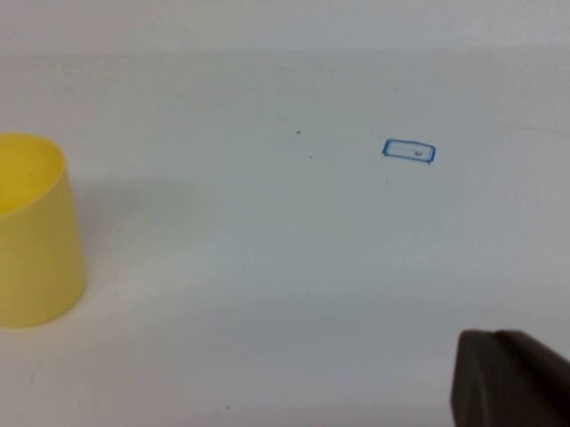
the point at column 154, row 402 z distance from camera: 9.9 inches.
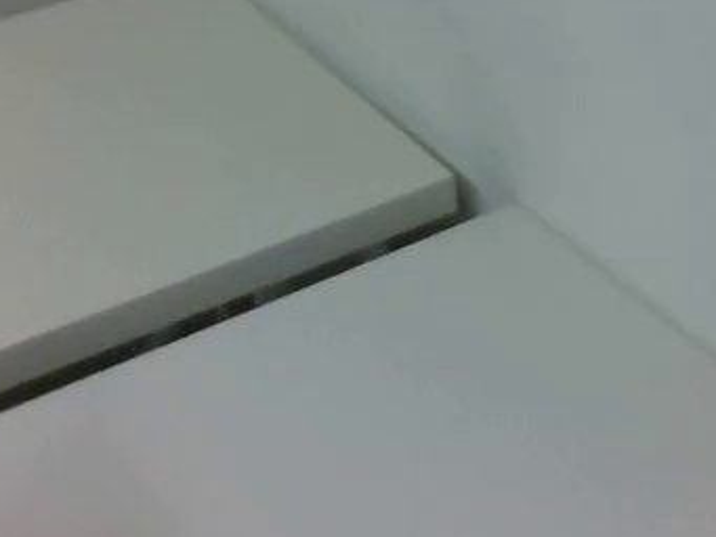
the point at column 227, row 517 z distance from camera: 27.4 inches.
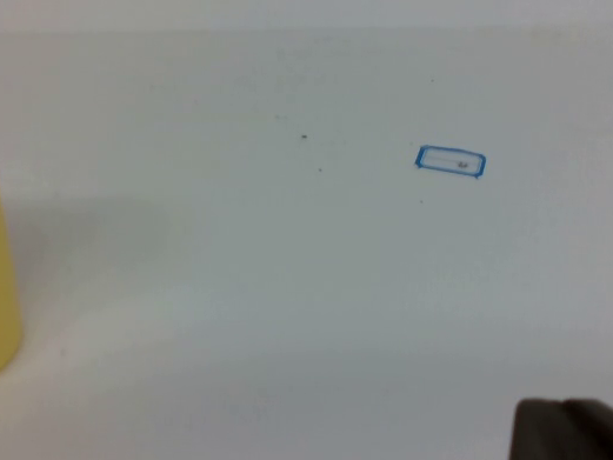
the point at column 72, row 17 z distance from camera: 20.9 inches.
